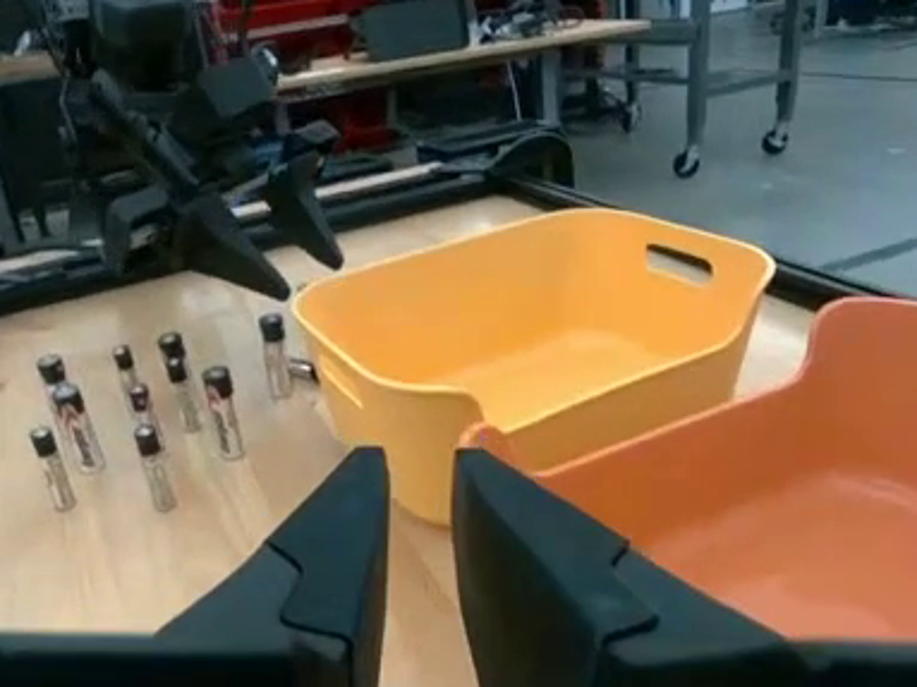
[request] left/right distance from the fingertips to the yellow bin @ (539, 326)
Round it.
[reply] Should be 10 cm to the right.
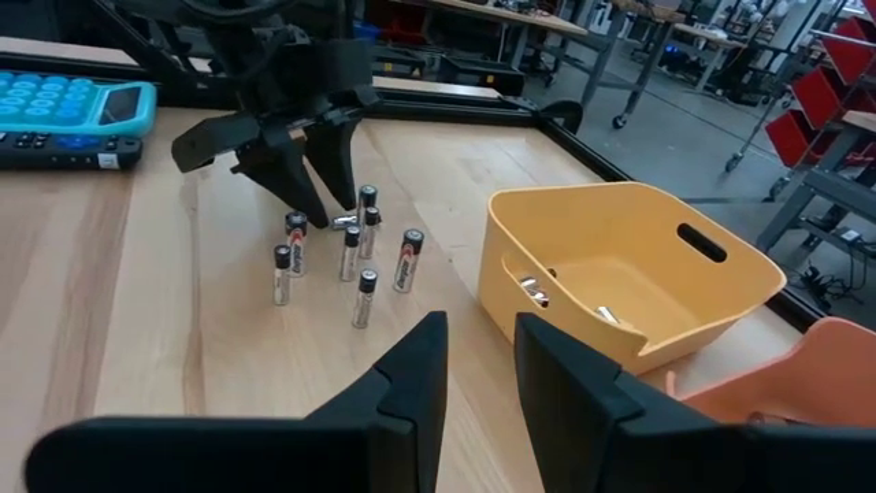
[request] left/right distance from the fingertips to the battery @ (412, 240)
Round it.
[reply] Should be 3 cm to the left.
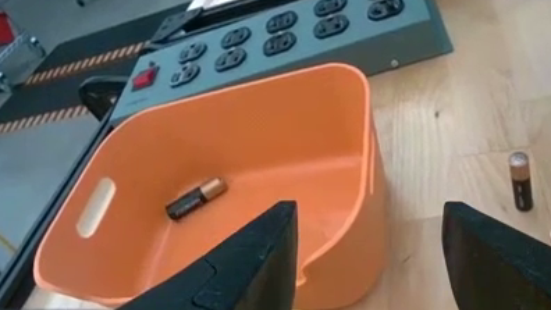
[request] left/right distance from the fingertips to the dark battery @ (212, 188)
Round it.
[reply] Should be 11 cm to the left.
